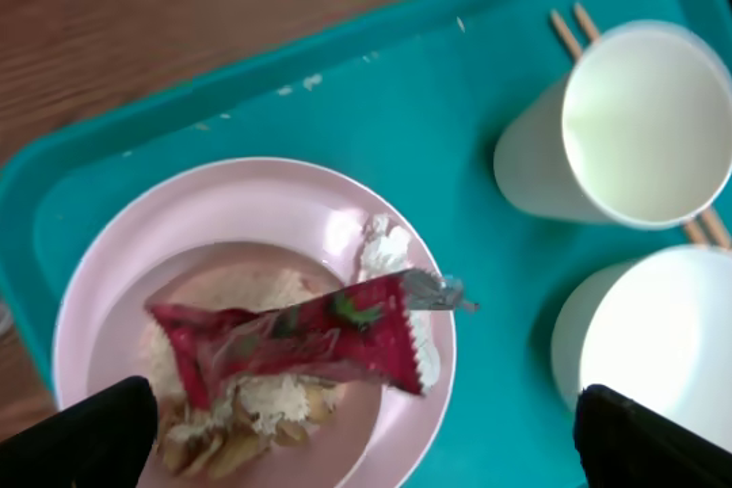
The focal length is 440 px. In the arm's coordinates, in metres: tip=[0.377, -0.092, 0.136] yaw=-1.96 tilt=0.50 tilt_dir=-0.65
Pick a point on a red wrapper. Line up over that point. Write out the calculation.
Red wrapper: pixel (336, 338)
Where the gripper would land: (351, 372)
Error right in the image ≈ -0.003 m
Error up in the image ≈ 0.008 m
Image right, in the arm's axes = (cos(yaw), sin(yaw)) = (cos(-1.96), sin(-1.96)) = (-0.379, -0.925)
Image up, in the arm's axes = (-sin(yaw), cos(yaw)) = (0.925, -0.379)
Move = error right × image right + error up × image up = -0.003 × (-0.379, -0.925) + 0.008 × (0.925, -0.379) = (0.009, 0.000) m
New position = tip + move = (0.377, -0.092) + (0.009, 0.000) = (0.386, -0.092) m
Length of the move = √(0.009² + 0.000²) = 0.009 m
Already lined up (within 0.02 m)? 0.009 < 0.02, so yes
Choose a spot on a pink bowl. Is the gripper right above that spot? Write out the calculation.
Pink bowl: pixel (267, 201)
Where the gripper would land: (351, 372)
Error right in the image ≈ -0.031 m
Error up in the image ≈ 0.057 m
Image right, in the arm's axes = (cos(yaw), sin(yaw)) = (cos(-1.96), sin(-1.96)) = (-0.379, -0.925)
Image up, in the arm's axes = (-sin(yaw), cos(yaw)) = (0.925, -0.379)
Move = error right × image right + error up × image up = -0.031 × (-0.379, -0.925) + 0.057 × (0.925, -0.379) = (0.064, 0.007) m
New position = tip + move = (0.377, -0.092) + (0.064, 0.007) = (0.441, -0.085) m
Length of the move = √(0.064² + 0.007²) = 0.064 m
Lined up (within 0.02 m)? 0.064 ≥ 0.02, so no
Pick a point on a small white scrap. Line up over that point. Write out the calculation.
Small white scrap: pixel (313, 80)
Where the gripper would land: (351, 372)
Error right in the image ≈ -0.009 m
Error up in the image ≈ 0.124 m
Image right, in the arm's axes = (cos(yaw), sin(yaw)) = (cos(-1.96), sin(-1.96)) = (-0.379, -0.925)
Image up, in the arm's axes = (-sin(yaw), cos(yaw)) = (0.925, -0.379)
Move = error right × image right + error up × image up = -0.009 × (-0.379, -0.925) + 0.124 × (0.925, -0.379) = (0.118, -0.039) m
New position = tip + move = (0.377, -0.092) + (0.118, -0.039) = (0.495, -0.131) m
Length of the move = √(0.118² + (-0.039)²) = 0.124 m
Already lined up (within 0.02 m)? 0.124 ≥ 0.02, so no
